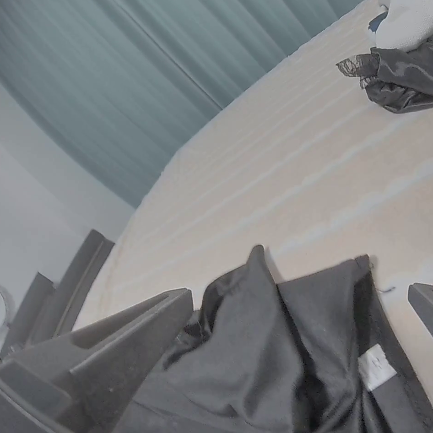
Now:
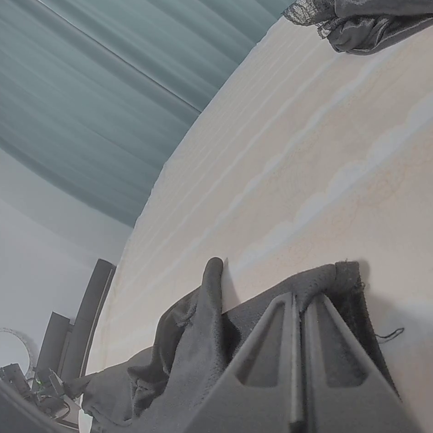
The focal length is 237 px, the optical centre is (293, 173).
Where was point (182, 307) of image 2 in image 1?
[225, 280]
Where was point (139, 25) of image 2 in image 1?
[177, 14]
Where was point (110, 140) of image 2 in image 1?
[127, 117]
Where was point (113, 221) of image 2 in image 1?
[114, 196]
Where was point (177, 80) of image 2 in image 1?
[203, 73]
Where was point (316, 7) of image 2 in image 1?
[363, 65]
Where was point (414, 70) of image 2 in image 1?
[425, 138]
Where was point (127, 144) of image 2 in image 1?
[142, 124]
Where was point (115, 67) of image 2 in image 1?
[146, 49]
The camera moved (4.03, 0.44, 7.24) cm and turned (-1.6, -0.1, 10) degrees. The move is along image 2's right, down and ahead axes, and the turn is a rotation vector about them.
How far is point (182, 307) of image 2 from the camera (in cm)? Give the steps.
Same point in image 1: (225, 280)
Lens distortion: too large to triangulate
Depth ≈ 17.3 cm
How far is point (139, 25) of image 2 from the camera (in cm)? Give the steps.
Same point in image 1: (177, 14)
Lens distortion: too large to triangulate
Depth ≈ 118.3 cm
